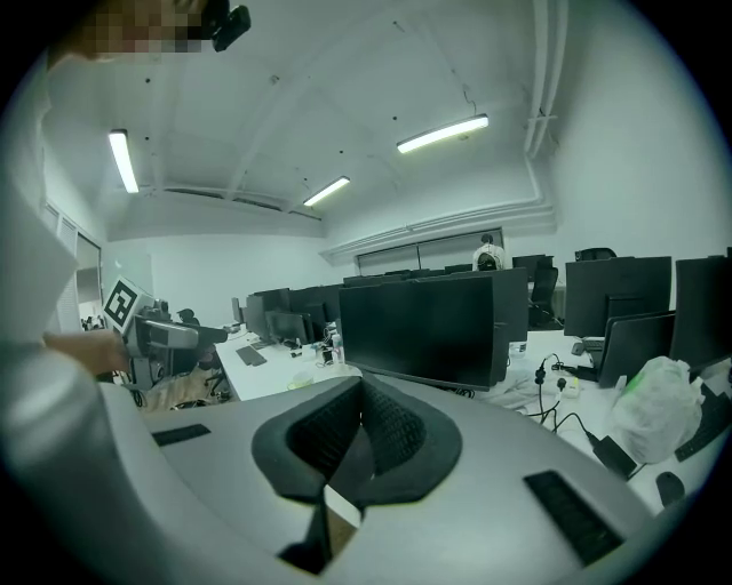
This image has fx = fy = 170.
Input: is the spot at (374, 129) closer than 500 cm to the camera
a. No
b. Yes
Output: b. Yes
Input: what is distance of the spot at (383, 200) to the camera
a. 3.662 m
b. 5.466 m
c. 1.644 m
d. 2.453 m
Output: a. 3.662 m
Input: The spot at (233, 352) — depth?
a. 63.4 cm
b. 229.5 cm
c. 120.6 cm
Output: c. 120.6 cm
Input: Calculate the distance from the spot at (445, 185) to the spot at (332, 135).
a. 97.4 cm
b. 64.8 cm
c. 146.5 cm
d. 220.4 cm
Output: d. 220.4 cm
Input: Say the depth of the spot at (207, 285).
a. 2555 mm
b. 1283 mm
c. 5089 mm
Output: a. 2555 mm
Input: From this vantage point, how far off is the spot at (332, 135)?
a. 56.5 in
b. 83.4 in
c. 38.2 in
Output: b. 83.4 in
